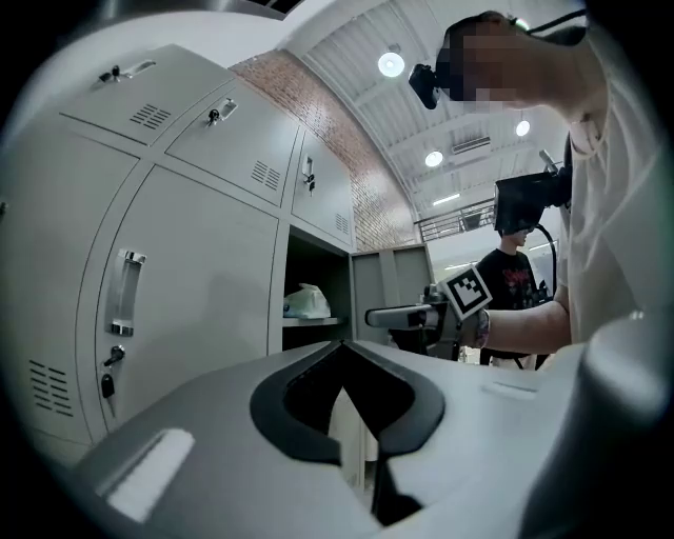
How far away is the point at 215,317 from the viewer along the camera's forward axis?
0.641 ft

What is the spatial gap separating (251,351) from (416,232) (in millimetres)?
5580

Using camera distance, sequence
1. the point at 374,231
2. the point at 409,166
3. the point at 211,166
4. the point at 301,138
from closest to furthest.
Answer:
1. the point at 211,166
2. the point at 301,138
3. the point at 374,231
4. the point at 409,166

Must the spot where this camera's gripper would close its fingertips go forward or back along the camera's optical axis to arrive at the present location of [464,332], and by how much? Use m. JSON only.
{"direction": "forward", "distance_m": 0.082}

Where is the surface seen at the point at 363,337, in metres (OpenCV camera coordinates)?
(0.080, 0.212, 0.455)

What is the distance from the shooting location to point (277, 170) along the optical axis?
1.160ft

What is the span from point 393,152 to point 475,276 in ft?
17.519

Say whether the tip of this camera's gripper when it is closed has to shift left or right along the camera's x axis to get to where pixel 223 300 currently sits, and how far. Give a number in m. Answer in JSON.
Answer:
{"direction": "left", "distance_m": 0.183}

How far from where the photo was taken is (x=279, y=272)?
0.307 metres

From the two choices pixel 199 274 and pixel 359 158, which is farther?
pixel 359 158

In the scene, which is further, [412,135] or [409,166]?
[409,166]

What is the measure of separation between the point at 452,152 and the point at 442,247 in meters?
3.111

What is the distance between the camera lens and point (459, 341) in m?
0.195

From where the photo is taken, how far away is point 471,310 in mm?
182

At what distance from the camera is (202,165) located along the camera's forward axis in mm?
207

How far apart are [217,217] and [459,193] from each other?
691.8 centimetres

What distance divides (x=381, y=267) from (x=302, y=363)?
44.5cm

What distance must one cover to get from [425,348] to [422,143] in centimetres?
559.8

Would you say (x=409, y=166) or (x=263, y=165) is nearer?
(x=263, y=165)

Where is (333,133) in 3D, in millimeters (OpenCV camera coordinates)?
(-52, -1729, 1676)

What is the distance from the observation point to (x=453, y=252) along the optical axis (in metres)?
4.065

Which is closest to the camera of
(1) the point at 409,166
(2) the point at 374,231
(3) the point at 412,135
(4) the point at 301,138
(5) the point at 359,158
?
(4) the point at 301,138

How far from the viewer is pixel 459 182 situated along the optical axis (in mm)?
4376

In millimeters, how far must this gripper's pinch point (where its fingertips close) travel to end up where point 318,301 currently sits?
311

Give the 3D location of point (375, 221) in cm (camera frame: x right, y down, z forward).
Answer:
(50.4, -61.5, 202.9)

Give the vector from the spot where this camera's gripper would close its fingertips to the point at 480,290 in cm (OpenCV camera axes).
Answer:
(20.4, -2.0, 7.7)

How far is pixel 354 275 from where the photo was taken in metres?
0.524
